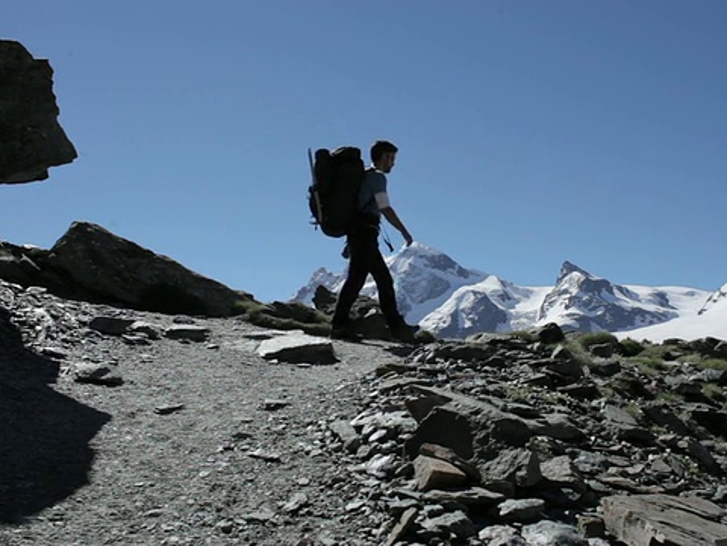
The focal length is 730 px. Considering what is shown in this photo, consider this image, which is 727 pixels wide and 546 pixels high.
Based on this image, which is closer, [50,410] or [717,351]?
[50,410]

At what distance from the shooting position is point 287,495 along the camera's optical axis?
7.06 meters

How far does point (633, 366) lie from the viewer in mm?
15485

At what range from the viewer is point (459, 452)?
7.36 m

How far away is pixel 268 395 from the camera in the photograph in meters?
10.7

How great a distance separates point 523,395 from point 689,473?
2277mm

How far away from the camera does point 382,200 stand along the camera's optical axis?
1393cm

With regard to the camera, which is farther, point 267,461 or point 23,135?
point 23,135

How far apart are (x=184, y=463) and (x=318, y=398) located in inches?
104

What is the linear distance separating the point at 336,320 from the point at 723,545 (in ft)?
34.9

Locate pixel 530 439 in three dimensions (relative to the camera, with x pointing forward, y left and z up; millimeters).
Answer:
(7607, -1752, -1736)

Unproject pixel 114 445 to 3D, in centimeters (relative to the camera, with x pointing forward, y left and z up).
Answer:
(857, 285, -197)

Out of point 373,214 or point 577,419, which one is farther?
point 373,214

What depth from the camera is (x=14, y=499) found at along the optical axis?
6.89m

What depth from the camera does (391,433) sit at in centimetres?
810

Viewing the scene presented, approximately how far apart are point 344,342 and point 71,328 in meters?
5.30

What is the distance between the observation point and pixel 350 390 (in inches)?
410

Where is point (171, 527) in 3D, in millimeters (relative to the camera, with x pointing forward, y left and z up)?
(6446, 1652, -2194)

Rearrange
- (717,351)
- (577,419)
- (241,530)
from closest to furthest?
1. (241,530)
2. (577,419)
3. (717,351)

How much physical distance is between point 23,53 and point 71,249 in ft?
17.1

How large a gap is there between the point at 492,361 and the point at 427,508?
20.9 feet

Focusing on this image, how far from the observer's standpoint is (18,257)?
18.5 m

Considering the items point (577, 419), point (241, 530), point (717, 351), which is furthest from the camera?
point (717, 351)
